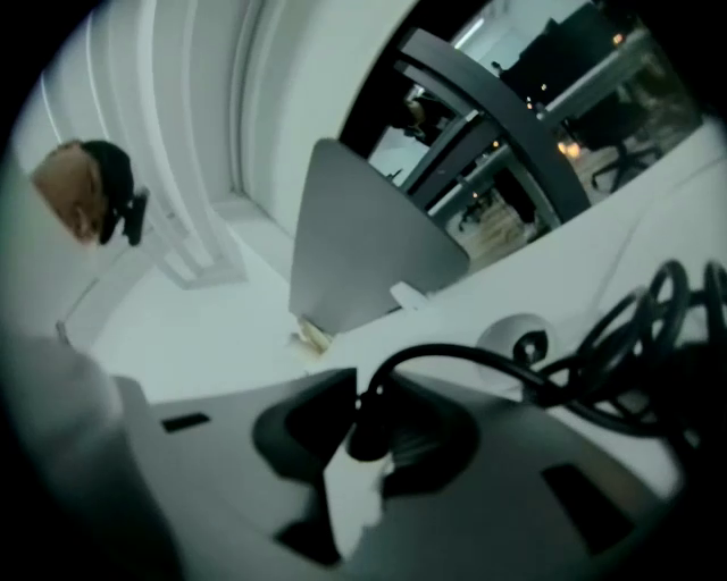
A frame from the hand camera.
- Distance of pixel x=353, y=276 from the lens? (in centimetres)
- 31.0 cm
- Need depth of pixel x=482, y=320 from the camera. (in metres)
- 0.149 m
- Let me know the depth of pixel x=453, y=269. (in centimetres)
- 19.4 cm
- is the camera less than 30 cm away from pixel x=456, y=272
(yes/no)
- yes
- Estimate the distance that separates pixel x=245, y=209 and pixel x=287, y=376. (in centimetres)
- 130.8 cm
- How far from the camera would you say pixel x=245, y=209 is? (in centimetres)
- 82.8 cm
